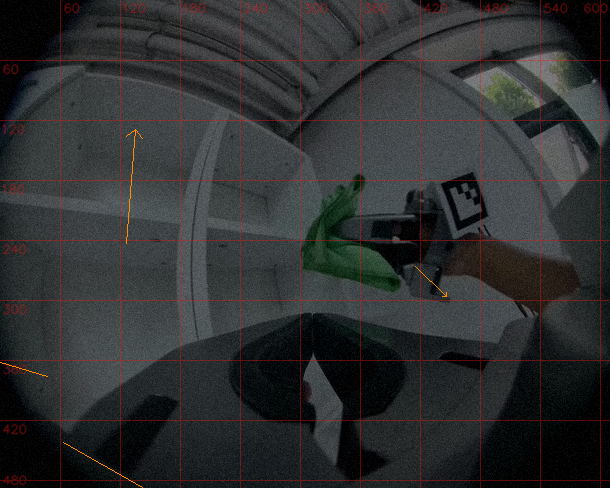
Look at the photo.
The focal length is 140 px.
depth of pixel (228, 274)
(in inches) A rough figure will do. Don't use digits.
fourteen inches
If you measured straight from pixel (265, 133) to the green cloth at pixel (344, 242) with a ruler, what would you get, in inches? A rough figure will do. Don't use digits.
fourteen inches
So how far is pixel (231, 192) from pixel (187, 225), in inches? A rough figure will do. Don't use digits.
sixteen inches
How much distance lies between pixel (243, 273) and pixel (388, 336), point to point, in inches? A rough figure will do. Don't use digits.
sixteen inches
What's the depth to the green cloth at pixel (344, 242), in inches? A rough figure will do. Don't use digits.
seven inches
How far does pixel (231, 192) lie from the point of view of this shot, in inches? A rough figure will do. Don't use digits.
eighteen inches
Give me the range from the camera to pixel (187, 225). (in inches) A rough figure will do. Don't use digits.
five inches
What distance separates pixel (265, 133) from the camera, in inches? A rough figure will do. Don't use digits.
thirteen inches
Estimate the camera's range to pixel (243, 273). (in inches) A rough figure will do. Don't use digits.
sixteen inches
